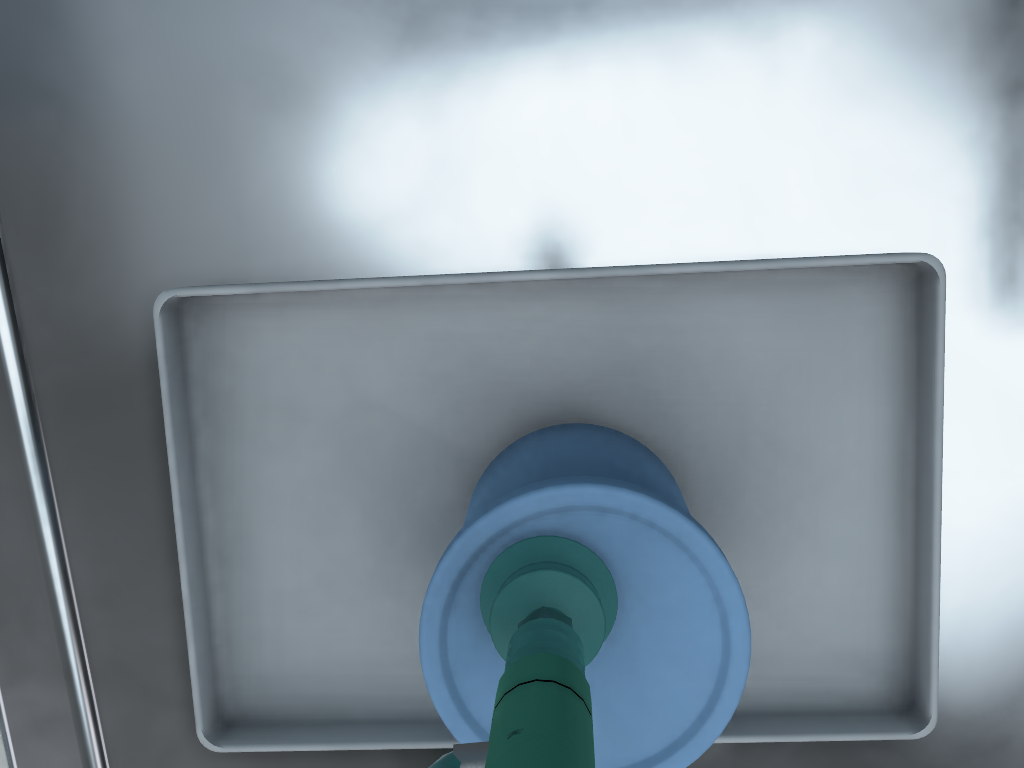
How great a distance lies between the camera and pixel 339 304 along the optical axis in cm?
30.7

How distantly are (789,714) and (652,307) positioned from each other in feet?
0.489

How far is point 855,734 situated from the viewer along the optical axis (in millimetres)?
302

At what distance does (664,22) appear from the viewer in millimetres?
290

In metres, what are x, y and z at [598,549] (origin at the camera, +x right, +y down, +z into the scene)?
(0.021, 0.040, 0.218)

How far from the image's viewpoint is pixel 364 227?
0.303 metres

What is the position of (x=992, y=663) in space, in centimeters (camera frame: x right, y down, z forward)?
(16.6, 9.7, 31.4)

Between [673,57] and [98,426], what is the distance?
0.231 metres

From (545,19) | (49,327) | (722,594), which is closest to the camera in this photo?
(722,594)

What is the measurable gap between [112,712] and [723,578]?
0.790 feet

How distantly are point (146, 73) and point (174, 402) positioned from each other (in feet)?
0.357

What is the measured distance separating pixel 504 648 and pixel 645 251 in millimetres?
148

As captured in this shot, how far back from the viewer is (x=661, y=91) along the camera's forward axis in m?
0.293

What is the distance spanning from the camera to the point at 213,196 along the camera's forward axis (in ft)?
0.999

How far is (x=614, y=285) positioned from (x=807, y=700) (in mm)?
160

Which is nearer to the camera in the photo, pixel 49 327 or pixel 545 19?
pixel 545 19

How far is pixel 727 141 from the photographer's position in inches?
11.57

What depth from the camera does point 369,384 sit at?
310mm

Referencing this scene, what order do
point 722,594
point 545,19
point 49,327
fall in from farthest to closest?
point 49,327 > point 545,19 > point 722,594

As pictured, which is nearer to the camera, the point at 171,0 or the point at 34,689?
the point at 171,0

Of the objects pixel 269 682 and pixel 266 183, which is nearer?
pixel 266 183

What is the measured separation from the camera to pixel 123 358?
0.314m

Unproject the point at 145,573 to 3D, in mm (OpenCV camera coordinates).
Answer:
(-131, 68, 325)
